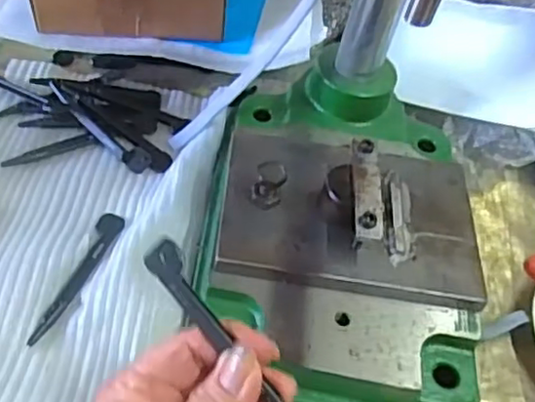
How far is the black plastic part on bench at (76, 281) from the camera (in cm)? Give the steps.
Edges: (114, 214), (30, 347)
Physical span ≈ 9.7 cm
Apparent span = √((114 - 30)² + (347 - 214)²) = 157 px
Focal length ≈ 640 px
Distance from the camera = focal length · physical span / apparent span = 640 · 9.7 / 157 = 39.5 cm
